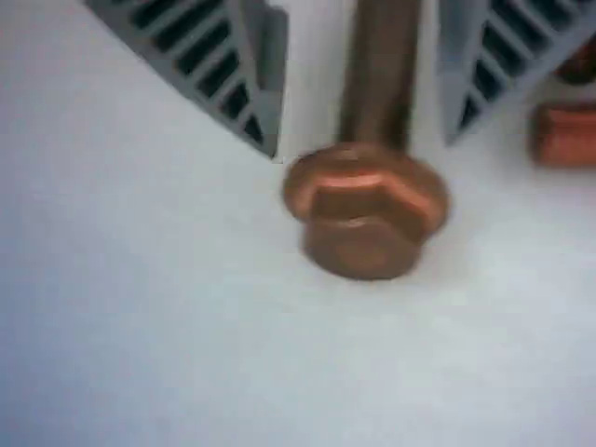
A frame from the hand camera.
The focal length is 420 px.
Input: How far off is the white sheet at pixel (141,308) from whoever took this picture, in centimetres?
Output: 16.7
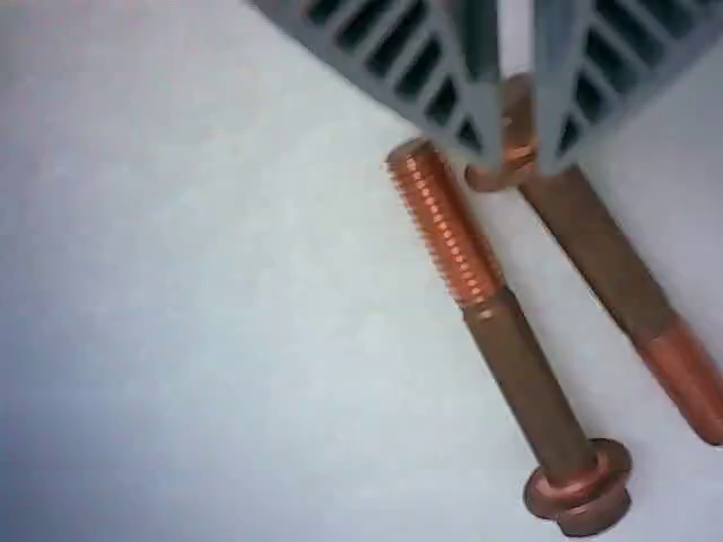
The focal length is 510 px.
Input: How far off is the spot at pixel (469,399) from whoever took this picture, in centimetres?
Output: 16.9
